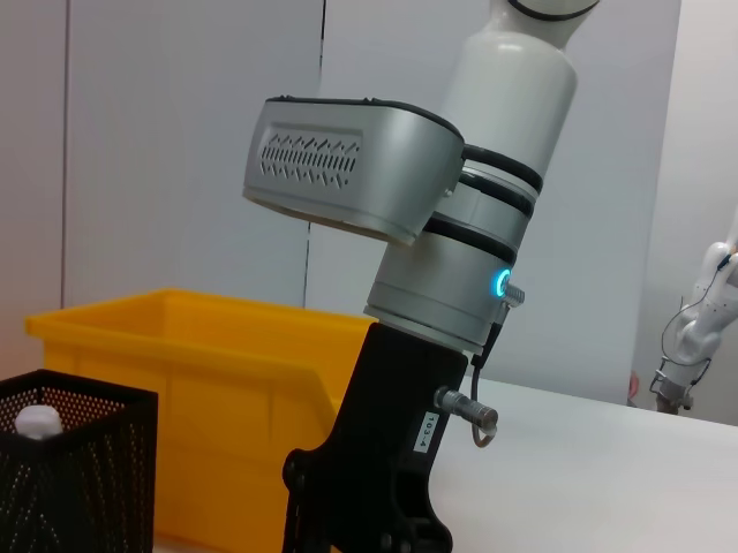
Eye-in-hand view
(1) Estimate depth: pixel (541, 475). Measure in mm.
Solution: Roughly 555mm
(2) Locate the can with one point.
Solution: Can not found
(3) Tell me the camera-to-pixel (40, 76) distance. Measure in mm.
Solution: Roughly 490mm
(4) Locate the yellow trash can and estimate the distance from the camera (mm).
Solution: (208, 381), 377mm
